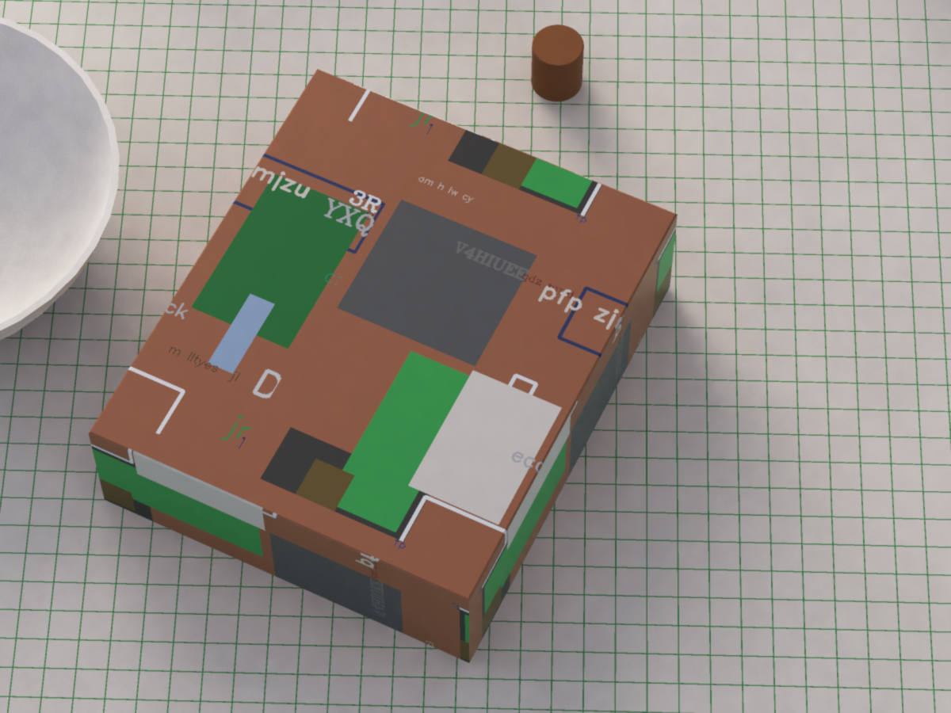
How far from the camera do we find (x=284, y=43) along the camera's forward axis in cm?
135.6

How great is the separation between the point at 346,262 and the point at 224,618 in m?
0.154

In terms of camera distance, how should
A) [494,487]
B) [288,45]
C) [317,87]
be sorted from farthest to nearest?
[288,45]
[317,87]
[494,487]

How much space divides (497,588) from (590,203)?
168mm

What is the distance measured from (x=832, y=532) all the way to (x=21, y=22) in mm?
441

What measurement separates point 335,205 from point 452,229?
0.050 m

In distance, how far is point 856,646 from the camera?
1206 millimetres

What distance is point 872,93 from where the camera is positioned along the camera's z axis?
52.82 inches

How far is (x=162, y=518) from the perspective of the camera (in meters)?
1.227

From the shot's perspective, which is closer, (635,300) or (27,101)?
(635,300)

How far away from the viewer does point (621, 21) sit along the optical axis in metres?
1.362

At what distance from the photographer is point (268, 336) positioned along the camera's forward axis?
1210 millimetres

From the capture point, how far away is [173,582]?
1.221 m

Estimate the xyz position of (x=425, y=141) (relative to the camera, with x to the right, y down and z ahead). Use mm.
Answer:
(-21, -91, 1257)

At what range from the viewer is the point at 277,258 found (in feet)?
4.030

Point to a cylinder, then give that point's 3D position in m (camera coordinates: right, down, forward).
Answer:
(557, 62), at (0.036, -0.130, 1.316)

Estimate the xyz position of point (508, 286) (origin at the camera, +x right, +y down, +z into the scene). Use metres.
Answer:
(0.014, -0.029, 1.221)

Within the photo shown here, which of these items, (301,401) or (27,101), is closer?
(301,401)
